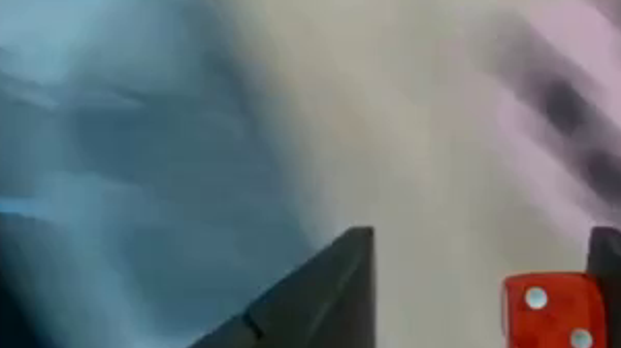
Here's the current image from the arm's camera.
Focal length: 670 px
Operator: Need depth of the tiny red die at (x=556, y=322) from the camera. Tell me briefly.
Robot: The estimated depth of the tiny red die at (x=556, y=322) from the camera is 9.1 centimeters.
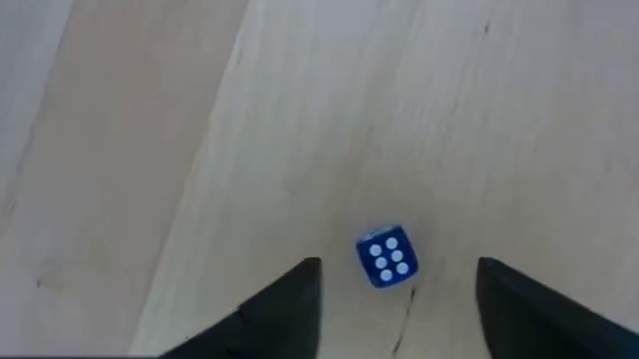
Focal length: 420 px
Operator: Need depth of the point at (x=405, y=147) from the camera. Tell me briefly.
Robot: The estimated depth of the point at (x=405, y=147) from the camera is 12.3 centimeters.
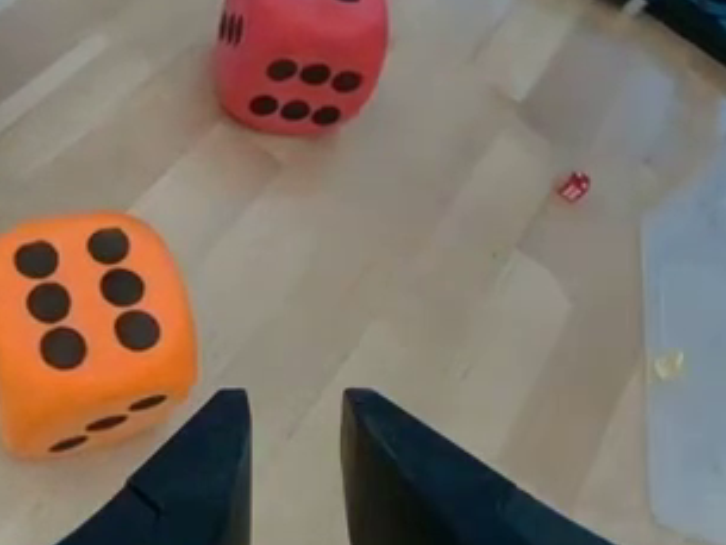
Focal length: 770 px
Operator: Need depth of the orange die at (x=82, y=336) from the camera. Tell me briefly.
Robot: The estimated depth of the orange die at (x=82, y=336) from the camera is 29.2 centimeters.
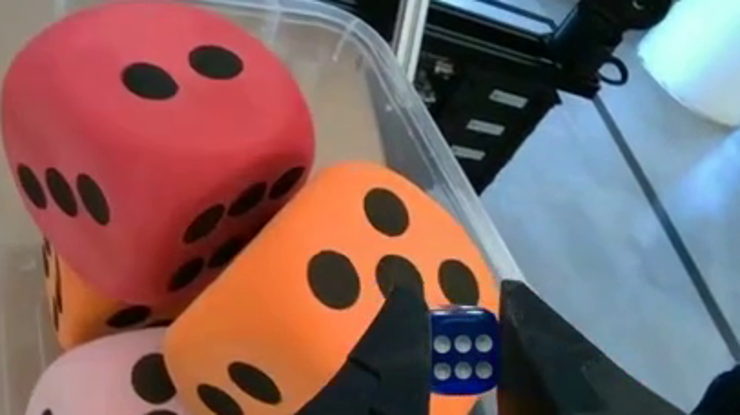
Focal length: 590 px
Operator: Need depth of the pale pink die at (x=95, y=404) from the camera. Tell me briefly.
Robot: The estimated depth of the pale pink die at (x=95, y=404) from the camera is 19.4 centimeters.
